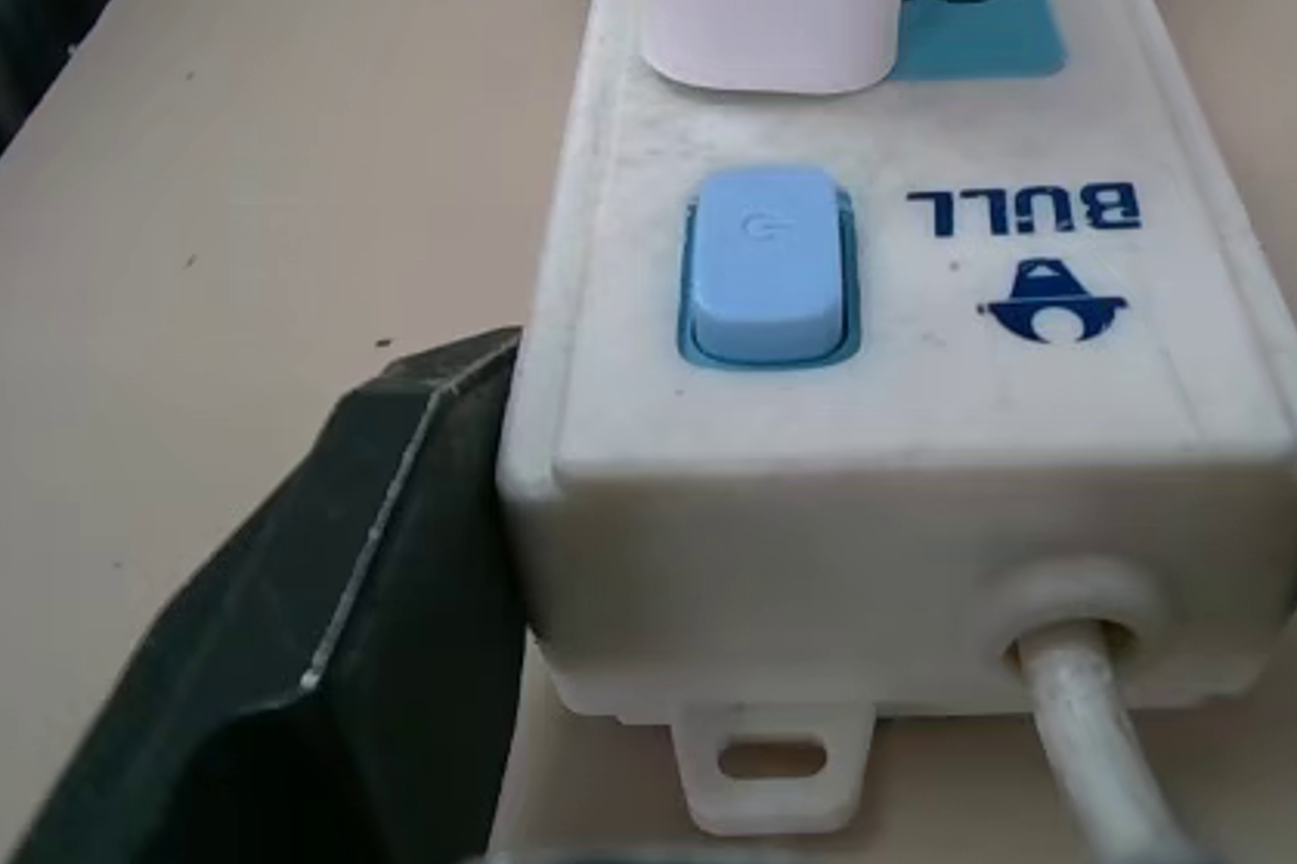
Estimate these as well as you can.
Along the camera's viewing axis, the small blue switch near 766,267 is 85 mm out.
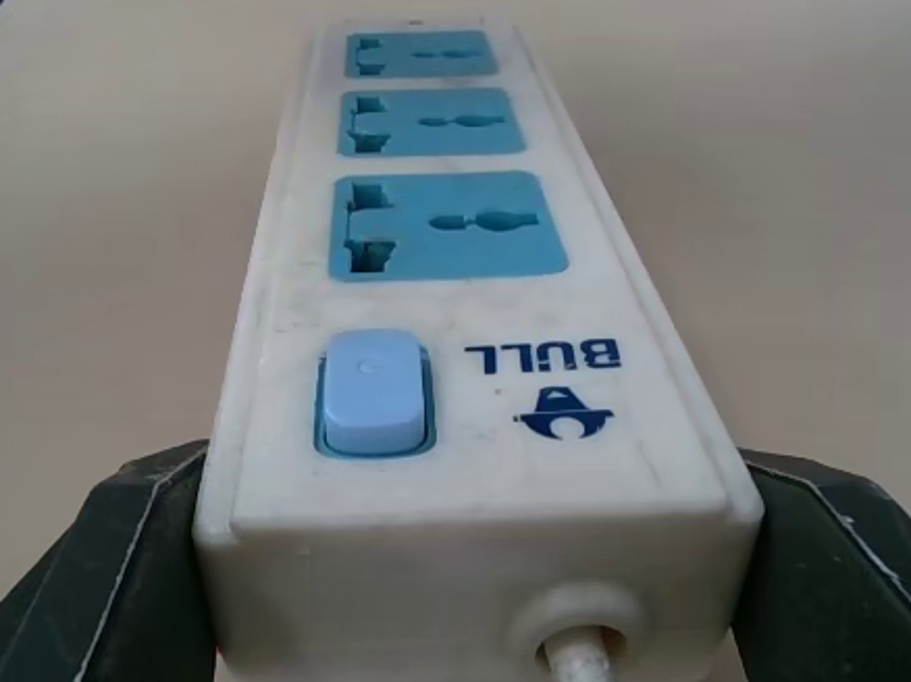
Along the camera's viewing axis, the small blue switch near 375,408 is 84 mm out.
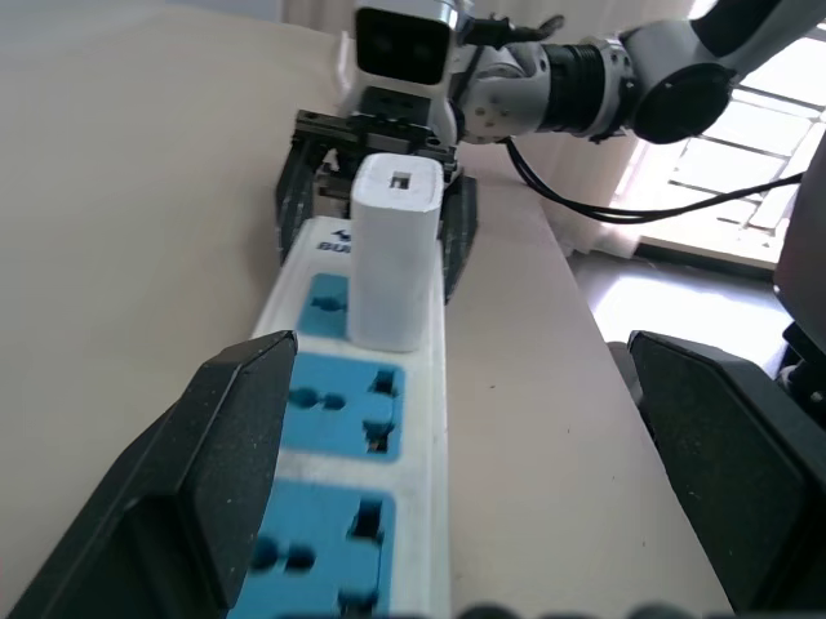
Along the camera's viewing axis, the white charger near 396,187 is 149 mm out.
